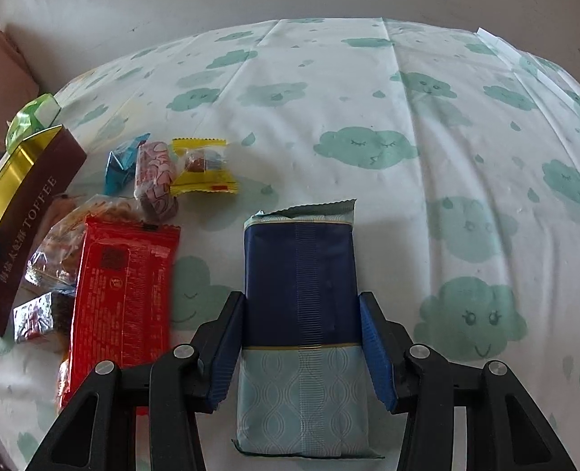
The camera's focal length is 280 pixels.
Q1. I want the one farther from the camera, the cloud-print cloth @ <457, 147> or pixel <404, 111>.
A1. Pixel <404, 111>.

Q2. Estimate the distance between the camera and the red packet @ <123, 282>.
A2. 0.12 m.

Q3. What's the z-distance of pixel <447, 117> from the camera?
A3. 0.19 m.

